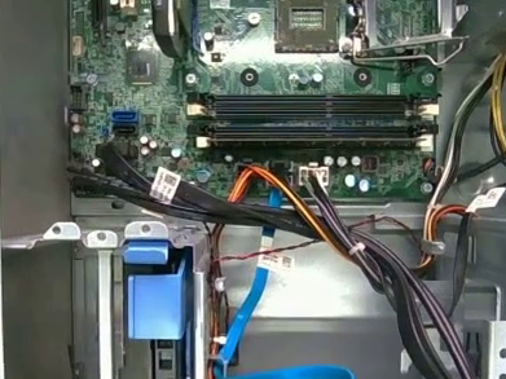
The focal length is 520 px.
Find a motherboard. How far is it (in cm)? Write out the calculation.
Pixel: (216, 17)
Edge pixels: (70, 52), (404, 54)
Apparent size = sqrt((404 - 70)^2 + (54 - 52)^2) = 334 px
Real size: about 22.3 cm
Distance = focal length * real size / apparent size = 520 * 22.3 / 334 = 34.7 cm
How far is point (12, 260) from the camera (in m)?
0.26
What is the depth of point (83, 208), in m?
0.35
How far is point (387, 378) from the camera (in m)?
0.37
